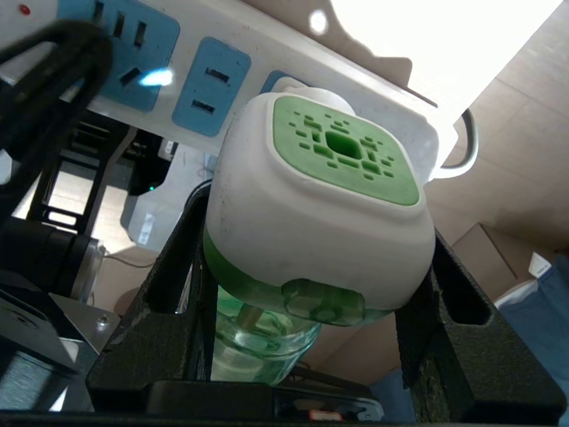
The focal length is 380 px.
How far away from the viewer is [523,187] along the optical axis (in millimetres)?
1349

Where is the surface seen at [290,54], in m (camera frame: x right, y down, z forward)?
(0.002, -0.059, 0.144)

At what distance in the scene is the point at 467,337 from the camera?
0.079 metres

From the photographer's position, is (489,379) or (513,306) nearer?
(489,379)

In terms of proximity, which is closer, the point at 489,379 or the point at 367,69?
the point at 489,379

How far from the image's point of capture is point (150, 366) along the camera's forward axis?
0.232ft

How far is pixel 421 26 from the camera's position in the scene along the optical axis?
15.3 cm

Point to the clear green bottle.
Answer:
(258, 350)

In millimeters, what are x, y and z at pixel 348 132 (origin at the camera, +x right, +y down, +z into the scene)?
(16, -21, 101)

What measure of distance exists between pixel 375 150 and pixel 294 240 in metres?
0.036

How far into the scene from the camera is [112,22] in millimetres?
130

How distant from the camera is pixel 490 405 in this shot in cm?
6.9

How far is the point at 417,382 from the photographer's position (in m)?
0.092

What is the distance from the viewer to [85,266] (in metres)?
0.393

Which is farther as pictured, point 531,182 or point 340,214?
point 531,182

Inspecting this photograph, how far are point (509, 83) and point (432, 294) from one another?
1.198 meters

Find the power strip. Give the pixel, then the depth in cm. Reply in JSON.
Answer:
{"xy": [246, 72], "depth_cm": 14.7}

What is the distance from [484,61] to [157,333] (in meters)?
0.164
